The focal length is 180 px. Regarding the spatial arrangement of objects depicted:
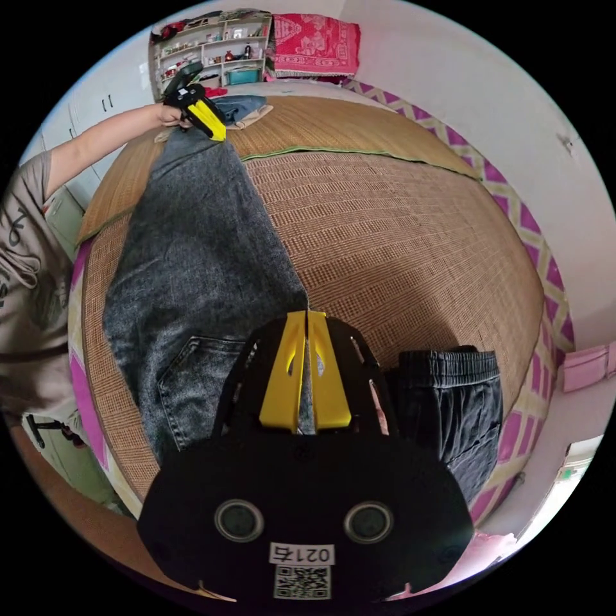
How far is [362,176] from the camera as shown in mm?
368

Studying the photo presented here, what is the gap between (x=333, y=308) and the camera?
0.834ft

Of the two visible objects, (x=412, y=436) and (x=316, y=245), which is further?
(x=316, y=245)

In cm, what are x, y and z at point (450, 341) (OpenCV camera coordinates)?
(25.3, 4.9, 27.9)

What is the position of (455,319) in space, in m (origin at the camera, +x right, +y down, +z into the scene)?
(0.283, 0.010, 0.298)

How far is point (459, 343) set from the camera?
0.28 m

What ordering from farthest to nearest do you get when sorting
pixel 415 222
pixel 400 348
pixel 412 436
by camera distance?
pixel 415 222, pixel 400 348, pixel 412 436

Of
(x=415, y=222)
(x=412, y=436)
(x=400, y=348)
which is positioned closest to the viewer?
(x=412, y=436)

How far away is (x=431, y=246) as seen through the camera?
342 millimetres

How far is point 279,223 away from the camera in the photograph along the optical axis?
0.28m

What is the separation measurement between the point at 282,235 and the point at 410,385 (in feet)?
0.91

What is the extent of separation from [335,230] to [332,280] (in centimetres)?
10.0

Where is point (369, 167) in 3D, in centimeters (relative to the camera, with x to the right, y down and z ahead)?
(15.5, -39.7, 38.9)

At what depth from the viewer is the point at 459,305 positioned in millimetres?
311

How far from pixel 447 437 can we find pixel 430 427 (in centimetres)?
4.1

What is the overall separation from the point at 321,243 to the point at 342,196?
14.0cm

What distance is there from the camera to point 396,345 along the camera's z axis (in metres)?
0.26

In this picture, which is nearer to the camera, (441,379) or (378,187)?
(441,379)

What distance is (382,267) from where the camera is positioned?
296 mm

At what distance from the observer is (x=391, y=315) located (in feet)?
0.89

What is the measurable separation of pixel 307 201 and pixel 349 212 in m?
0.08

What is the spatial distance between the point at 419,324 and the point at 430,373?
0.404ft
